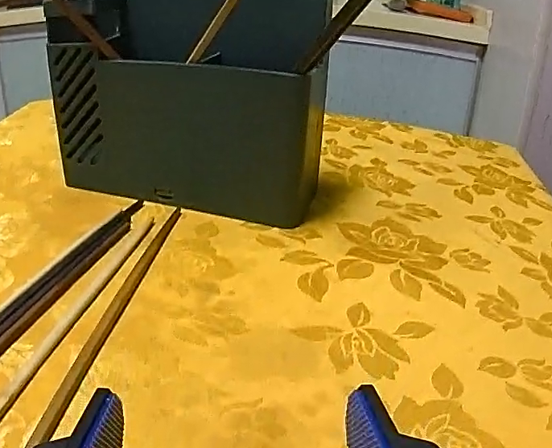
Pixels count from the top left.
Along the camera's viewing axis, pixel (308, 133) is thirty-four centimetres out.
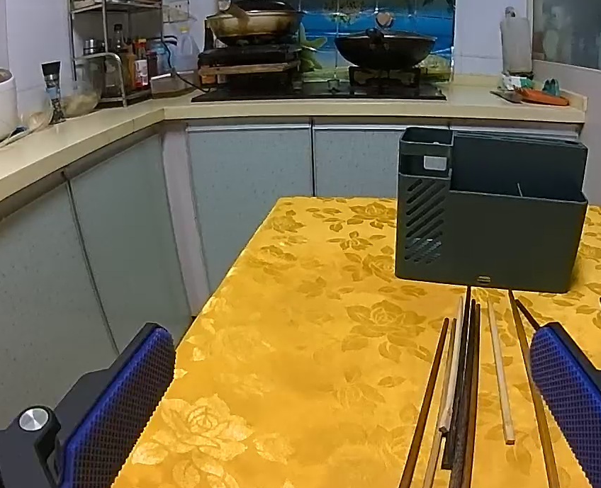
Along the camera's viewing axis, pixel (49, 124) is one hundred nine centimetres out.
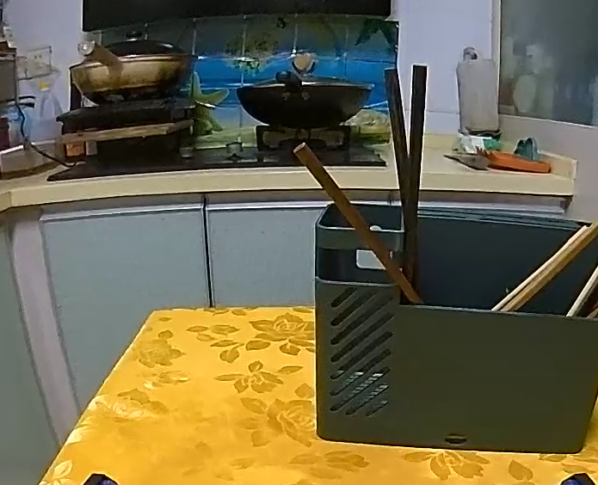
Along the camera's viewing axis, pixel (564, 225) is thirty-five centimetres out.
